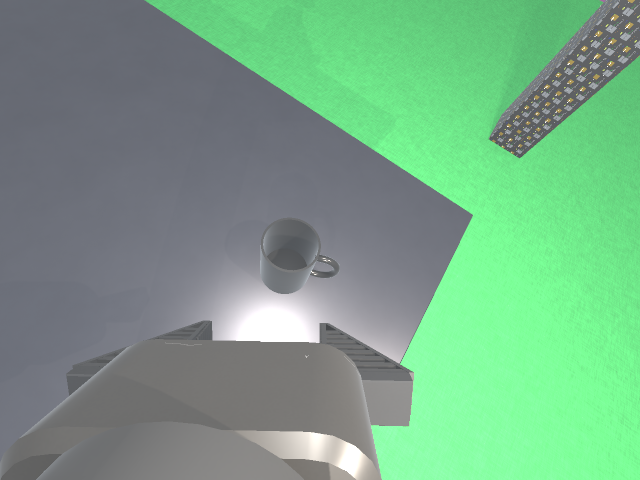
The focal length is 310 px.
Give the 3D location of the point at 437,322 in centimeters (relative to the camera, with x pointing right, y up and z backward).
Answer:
(49.9, -35.0, -129.6)

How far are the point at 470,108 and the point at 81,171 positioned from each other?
2124 millimetres

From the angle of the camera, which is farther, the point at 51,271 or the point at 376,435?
the point at 376,435

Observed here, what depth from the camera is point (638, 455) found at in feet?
3.991

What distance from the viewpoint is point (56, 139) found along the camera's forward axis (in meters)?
0.496

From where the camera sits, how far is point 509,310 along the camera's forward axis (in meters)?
1.386

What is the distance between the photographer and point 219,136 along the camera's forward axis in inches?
22.00

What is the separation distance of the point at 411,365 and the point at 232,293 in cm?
99.0

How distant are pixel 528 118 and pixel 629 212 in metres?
0.883

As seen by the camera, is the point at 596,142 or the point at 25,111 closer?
the point at 25,111

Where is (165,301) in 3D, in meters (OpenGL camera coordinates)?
(-0.214, -0.085, -0.423)

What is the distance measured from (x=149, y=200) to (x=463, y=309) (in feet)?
4.269

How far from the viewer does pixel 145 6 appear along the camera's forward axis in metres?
0.670

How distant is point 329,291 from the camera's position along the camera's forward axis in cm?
47.3

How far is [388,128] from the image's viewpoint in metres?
1.739

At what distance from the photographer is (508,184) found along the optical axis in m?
1.728

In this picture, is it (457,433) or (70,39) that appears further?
(457,433)
